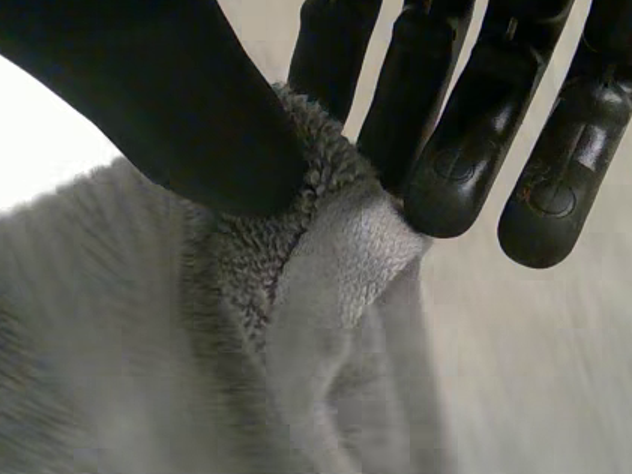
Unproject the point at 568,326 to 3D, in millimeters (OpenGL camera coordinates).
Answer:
(252, -89, -572)

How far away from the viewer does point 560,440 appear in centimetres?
59.5

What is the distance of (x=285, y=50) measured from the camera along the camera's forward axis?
59.9cm

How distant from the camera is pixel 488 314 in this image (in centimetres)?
59.2

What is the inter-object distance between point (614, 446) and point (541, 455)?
74mm

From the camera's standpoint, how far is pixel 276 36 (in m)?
0.597

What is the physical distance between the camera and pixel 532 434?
60.2 centimetres

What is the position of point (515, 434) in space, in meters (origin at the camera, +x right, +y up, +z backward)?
(0.211, -0.209, -0.607)

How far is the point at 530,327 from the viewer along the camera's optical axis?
22.94 inches

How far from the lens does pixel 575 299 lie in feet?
1.855

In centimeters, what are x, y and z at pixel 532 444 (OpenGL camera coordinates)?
(22.9, -22.0, -60.4)

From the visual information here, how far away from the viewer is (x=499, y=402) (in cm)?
60.6

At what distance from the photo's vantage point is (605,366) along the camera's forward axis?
1.868 feet
